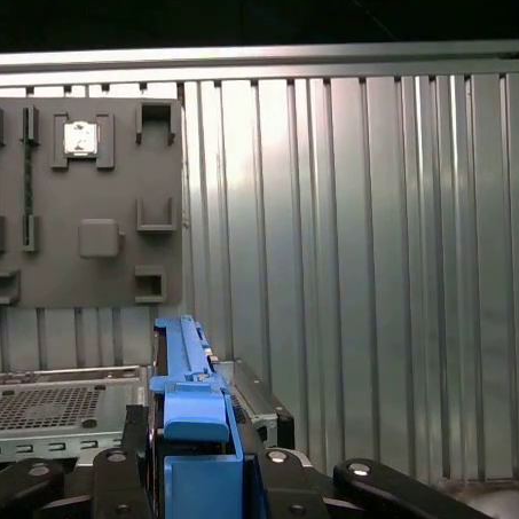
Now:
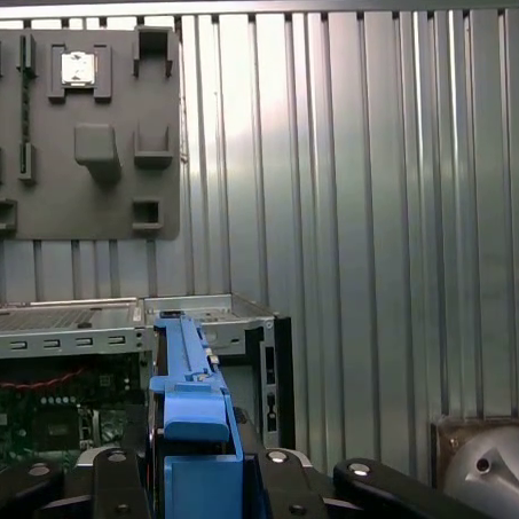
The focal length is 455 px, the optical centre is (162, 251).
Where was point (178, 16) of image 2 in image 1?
[180, 82]
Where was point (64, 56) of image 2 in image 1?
[67, 126]
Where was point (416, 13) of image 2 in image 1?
[418, 77]
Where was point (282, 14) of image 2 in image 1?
[284, 79]
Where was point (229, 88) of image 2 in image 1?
[232, 154]
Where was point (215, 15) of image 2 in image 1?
[218, 81]
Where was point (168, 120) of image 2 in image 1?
[171, 191]
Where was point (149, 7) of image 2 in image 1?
[152, 73]
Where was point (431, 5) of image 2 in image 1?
[432, 69]
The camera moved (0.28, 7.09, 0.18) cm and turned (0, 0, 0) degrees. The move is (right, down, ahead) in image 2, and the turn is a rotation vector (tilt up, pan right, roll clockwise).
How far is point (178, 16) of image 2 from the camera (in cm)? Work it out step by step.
Same point in image 1: (180, 82)
Lens distortion: small
Without the rotation = (180, 82) rotated by (0, 0, 0) degrees = (180, 82)
Shift in y = 82 - 16 = 66 px
Pixels from centre = 82 - 251 = -169 px
Depth = (focal length * move down - pixels from centre * move ahead) / shift = (455 * 7.09 - (-169) * 0.18) / 66 = (3225.95 - (-30.42)) / 66 = 3256.37 / 66 = 49.3 cm
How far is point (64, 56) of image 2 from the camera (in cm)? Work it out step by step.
Same point in image 1: (67, 126)
Lens distortion: small
Without the rotation = (67, 126) rotated by (0, 0, 0) degrees = (67, 126)
Shift in y = 126 - 56 = 70 px
Pixels from centre = 126 - 251 = -125 px
Depth = (focal length * move down - pixels from centre * move ahead) / shift = (455 * 7.09 - (-125) * 0.18) / 70 = (3225.95 - (-22.5)) / 70 = 3248.45 / 70 = 46.4 cm
